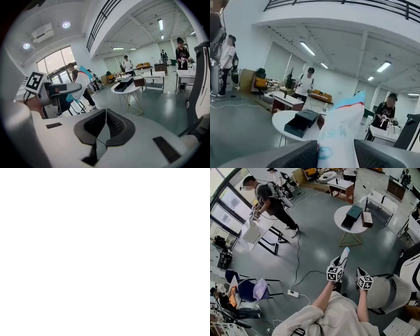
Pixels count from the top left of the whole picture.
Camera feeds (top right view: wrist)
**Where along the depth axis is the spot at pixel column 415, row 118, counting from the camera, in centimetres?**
69.8 centimetres

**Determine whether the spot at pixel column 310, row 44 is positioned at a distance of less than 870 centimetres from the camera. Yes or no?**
Yes

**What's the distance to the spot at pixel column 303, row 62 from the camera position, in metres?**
6.327 metres

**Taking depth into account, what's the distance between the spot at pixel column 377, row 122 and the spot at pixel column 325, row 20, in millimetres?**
2769 millimetres

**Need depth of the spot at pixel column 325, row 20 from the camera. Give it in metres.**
1.976 metres

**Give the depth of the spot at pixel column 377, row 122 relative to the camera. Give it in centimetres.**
180.0 centimetres

